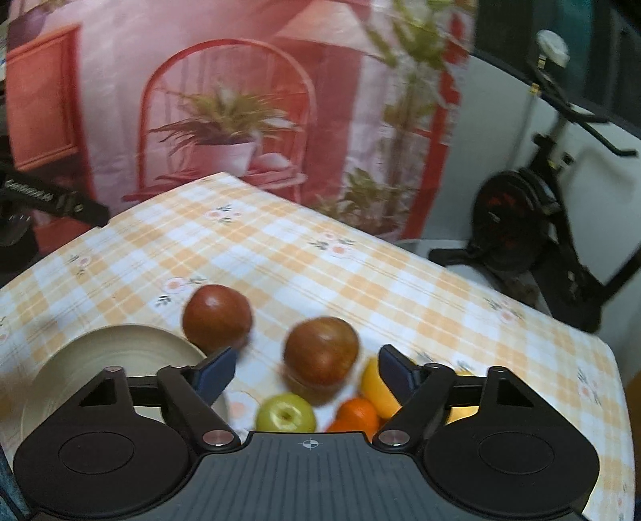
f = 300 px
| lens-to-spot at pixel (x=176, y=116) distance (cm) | 53.1 |
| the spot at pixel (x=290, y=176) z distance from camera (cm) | 74.5 |
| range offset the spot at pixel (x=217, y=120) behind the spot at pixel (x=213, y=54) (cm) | 10.6 |
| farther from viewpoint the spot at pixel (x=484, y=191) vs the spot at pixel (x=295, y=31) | spot at pixel (x=484, y=191) |
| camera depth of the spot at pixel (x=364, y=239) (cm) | 46.6 |
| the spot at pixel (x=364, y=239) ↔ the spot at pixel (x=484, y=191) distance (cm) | 111.1 |
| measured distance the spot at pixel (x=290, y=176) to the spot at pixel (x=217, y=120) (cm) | 24.6 |
